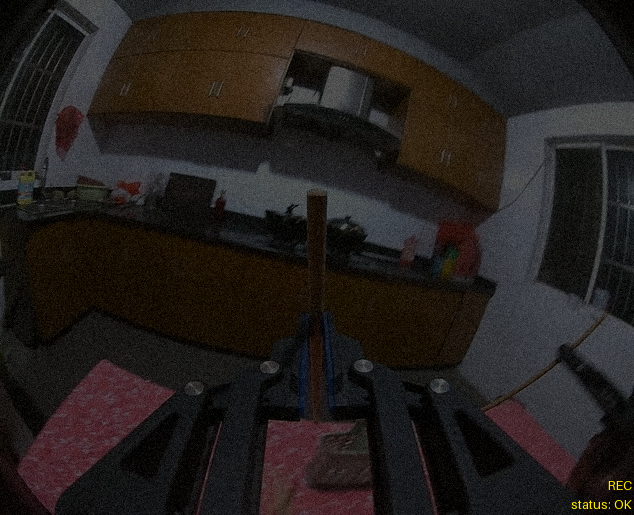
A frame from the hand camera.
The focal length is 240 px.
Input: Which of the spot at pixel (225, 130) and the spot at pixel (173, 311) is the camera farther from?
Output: the spot at pixel (225, 130)
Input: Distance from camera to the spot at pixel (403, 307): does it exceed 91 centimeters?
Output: yep
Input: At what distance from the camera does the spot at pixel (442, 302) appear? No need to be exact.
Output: approx. 158 centimeters
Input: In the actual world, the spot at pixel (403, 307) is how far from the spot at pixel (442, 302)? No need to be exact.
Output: approx. 33 centimeters
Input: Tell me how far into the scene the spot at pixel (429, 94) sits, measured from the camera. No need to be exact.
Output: approx. 143 centimeters
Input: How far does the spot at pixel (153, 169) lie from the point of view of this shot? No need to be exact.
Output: approx. 159 centimeters
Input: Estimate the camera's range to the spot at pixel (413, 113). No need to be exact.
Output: approx. 145 centimeters
